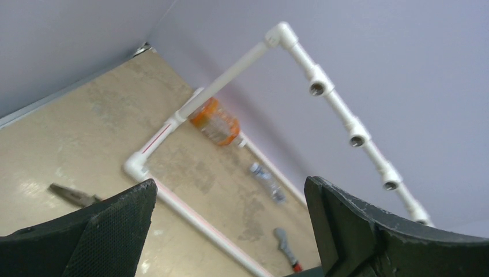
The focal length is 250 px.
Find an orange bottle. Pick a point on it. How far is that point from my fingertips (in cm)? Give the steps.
Where the fingertips would meet: pixel (235, 180), depth ≈ 14.8 cm
Orange bottle: pixel (211, 118), depth ≈ 73.4 cm
Ahead = object depth - fingertip depth = 73.4 - 14.8 = 58.6 cm
Right of the fingertips ≈ -10.0 cm
Down from the fingertips ≈ -8.6 cm
Distance = sqrt(ahead^2 + right^2 + down^2) = sqrt(58.6^2 + (-10.0)^2 + (-8.6)^2) = 60.1 cm
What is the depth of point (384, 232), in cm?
7.0
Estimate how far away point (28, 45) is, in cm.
36.4
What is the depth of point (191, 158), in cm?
68.4
